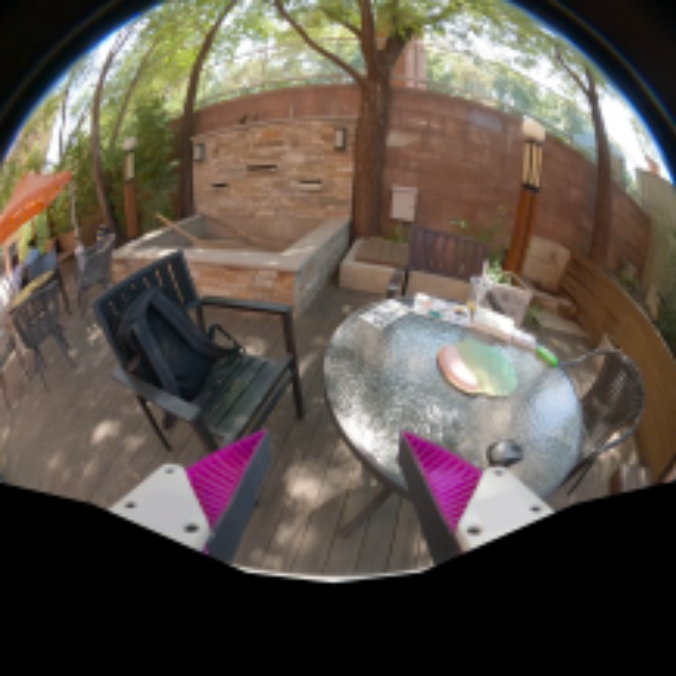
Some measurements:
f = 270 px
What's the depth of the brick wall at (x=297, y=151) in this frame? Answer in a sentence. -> Along the camera's viewing axis, the brick wall at (x=297, y=151) is 2.92 m out.
